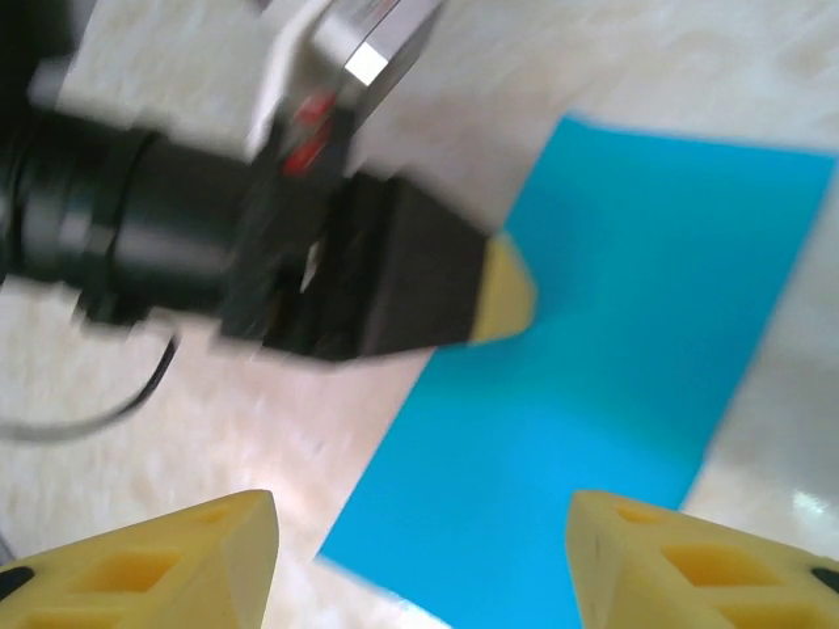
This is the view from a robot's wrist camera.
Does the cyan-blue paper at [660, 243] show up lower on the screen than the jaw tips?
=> no
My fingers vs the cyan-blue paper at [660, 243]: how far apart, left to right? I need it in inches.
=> 3.3 to the right
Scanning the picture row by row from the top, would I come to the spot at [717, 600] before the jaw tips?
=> no
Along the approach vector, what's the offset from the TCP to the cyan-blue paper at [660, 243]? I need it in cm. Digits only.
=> 10.6
